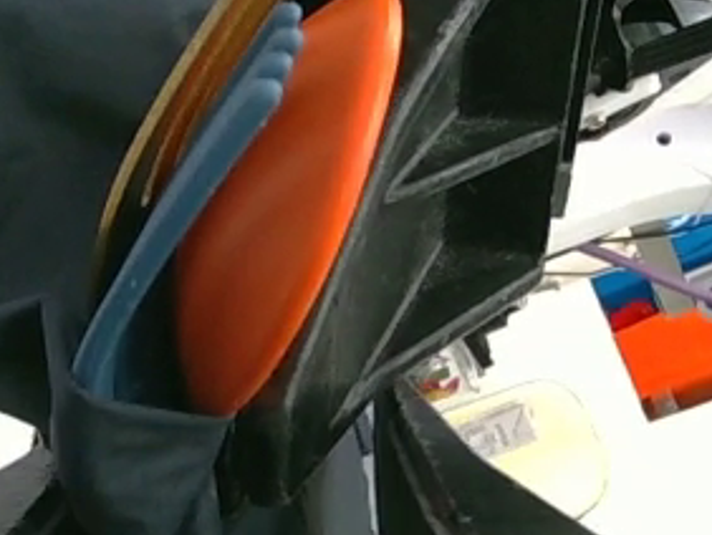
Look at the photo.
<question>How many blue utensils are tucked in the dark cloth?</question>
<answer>Just one</answer>
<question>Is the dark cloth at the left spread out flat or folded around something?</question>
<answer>It is folded around the utensils like a pocket.</answer>
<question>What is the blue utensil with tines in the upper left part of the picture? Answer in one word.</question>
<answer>Fork</answer>
<question>How far is the point at (x=289, y=193) from me, looking through this camera?</question>
<answer>9.3cm</answer>
